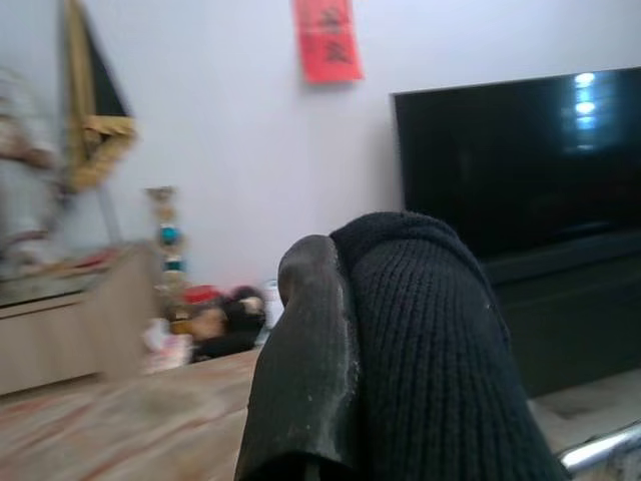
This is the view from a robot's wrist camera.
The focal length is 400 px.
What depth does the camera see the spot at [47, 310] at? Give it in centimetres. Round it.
It's roughly 80 cm from the lens.

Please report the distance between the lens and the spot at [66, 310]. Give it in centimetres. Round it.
Roughly 81 cm from the viewpoint.

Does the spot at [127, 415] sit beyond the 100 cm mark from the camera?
Nope

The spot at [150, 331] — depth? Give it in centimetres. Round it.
Maybe 103 cm.

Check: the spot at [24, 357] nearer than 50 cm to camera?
Nope

